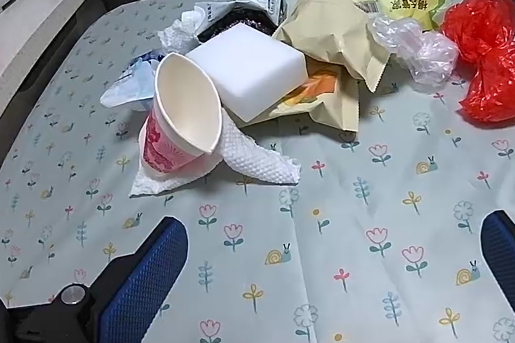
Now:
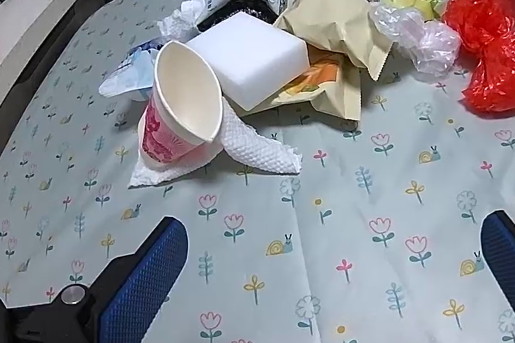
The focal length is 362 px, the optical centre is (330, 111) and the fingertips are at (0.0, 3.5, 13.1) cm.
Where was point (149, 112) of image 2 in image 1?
[149, 123]
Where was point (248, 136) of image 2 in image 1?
[248, 147]
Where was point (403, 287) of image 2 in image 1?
[399, 296]
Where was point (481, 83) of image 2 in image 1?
[478, 93]
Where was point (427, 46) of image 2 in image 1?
[425, 57]
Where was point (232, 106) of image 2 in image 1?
[231, 117]
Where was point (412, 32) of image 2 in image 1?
[409, 43]
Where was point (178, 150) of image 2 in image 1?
[179, 161]
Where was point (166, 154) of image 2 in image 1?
[166, 164]
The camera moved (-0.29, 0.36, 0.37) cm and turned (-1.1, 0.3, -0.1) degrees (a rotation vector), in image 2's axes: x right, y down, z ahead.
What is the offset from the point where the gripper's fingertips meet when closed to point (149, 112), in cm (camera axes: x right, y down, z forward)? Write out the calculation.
Match in image 1: (149, 123)
Lens distortion: too large to triangulate
Depth by eye ≈ 25.4 cm
Right of the camera ≈ -14.0 cm
Down from the camera ≈ 0.1 cm
Offset = (right, down, depth) - fingertips = (-14.0, 0.1, 25.4) - (0.0, 3.5, 13.1) = (-14.0, -3.4, 12.3) cm
Between the fingers? no
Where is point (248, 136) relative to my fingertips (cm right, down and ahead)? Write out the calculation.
Match in image 1: (248, 147)
Lens distortion: small
With the camera's turn undone = (248, 147) rotated by (1.1, -0.3, 0.1) degrees = (246, 140)
Shift in y = 140 - 136 = 4 px, too small to triangulate
Depth by eye ≈ 28.2 cm
Right of the camera = (x - centre x) * depth / focal length = (248 - 330) * 28.2 / 362 = -6.4 cm
Down from the camera = (y - centre y) * depth / focal length = (136 - 111) * 28.2 / 362 = 1.9 cm
Offset = (right, down, depth) - fingertips = (-6.4, 1.9, 28.2) - (0.0, 3.5, 13.1) = (-6.4, -1.6, 15.1) cm
Between the fingers? no
